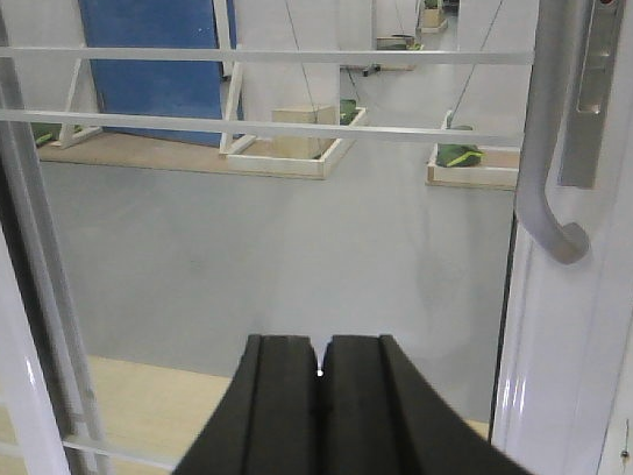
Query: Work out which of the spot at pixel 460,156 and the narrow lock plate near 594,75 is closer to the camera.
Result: the narrow lock plate near 594,75
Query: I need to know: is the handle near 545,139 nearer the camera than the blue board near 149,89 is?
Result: yes
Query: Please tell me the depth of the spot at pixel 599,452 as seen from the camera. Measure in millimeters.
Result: around 575 millimeters
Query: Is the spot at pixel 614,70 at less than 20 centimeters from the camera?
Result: no
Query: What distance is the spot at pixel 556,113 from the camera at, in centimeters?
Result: around 41.9 centimeters
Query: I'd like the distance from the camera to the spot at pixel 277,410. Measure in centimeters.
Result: around 9.2 centimeters
